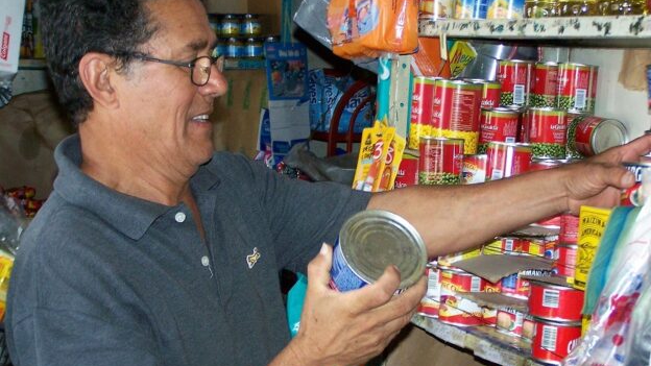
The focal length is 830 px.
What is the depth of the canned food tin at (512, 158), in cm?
198.2
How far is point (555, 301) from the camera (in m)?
1.641
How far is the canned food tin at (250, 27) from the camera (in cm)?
455.5
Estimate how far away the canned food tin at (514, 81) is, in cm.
209.8
